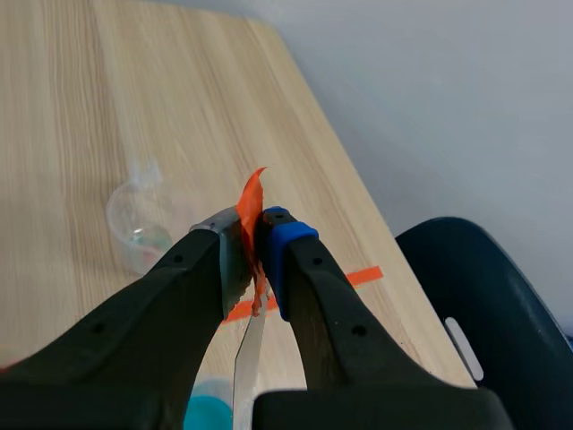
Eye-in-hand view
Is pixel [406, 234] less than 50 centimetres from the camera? No
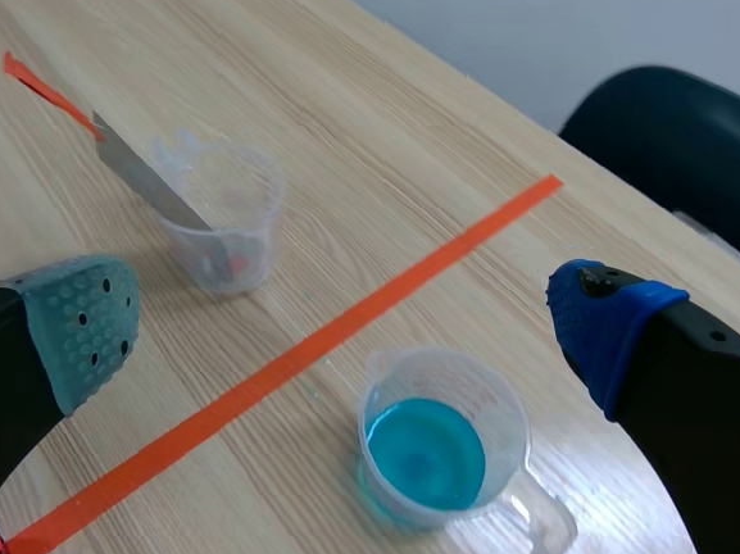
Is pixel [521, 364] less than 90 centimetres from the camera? Yes
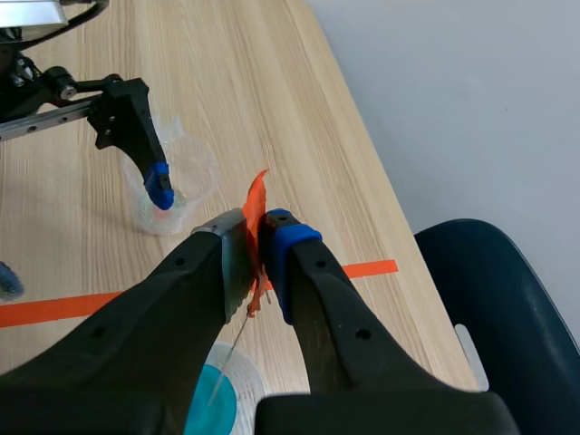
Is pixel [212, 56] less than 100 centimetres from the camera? Yes
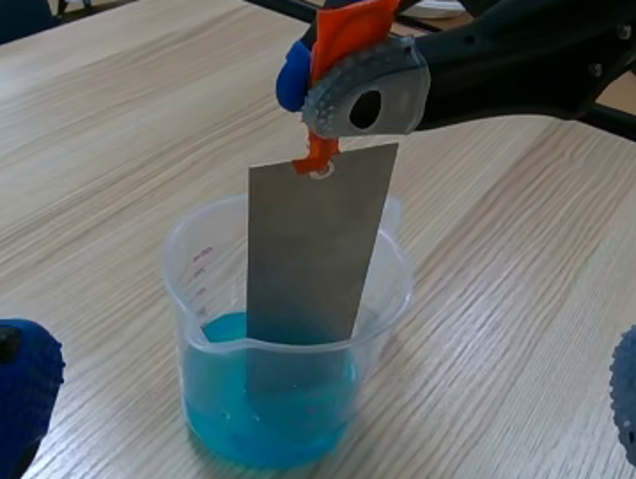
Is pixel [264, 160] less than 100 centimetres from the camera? Yes
